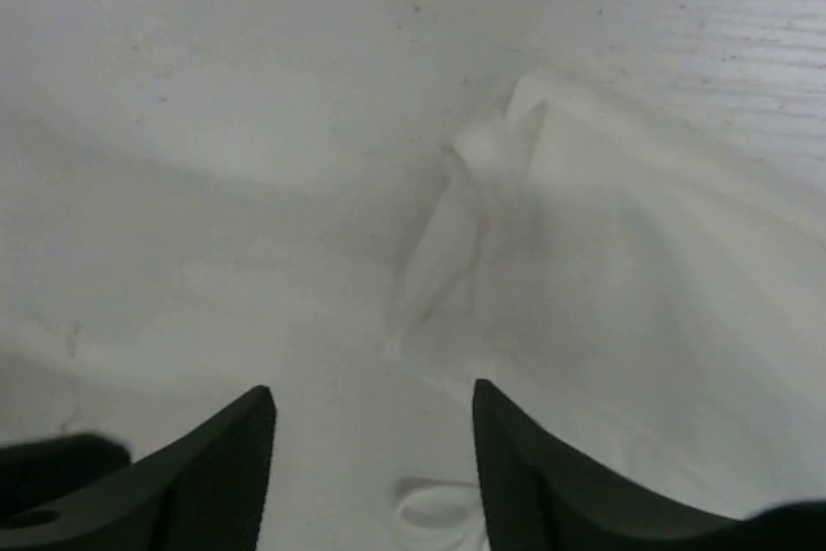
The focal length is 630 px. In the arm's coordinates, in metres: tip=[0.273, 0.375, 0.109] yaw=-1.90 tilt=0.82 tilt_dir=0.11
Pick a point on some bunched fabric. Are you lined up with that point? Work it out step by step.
Bunched fabric: pixel (646, 281)
Where the gripper would land if it went straight down: (475, 337)
Offset right in the picture ≈ 0.056 m
Offset up in the picture ≈ 0.022 m
Picture right, in the arm's axes = (cos(yaw), sin(yaw)) = (cos(-1.90), sin(-1.90)) = (-0.323, -0.946)
Picture up, in the arm's axes = (-sin(yaw), cos(yaw)) = (0.946, -0.323)
Move = offset right · picture right + offset up · picture up = 0.056 · (-0.323, -0.946) + 0.022 · (0.946, -0.323) = (0.003, -0.060) m
Goal = tip + move = (0.273, 0.375) + (0.003, -0.060) = (0.276, 0.315) m
Length of the move = √(0.003² + (-0.060)²) = 0.060 m
Lined up (within 0.02 m)? 0.060 ≥ 0.02, so no
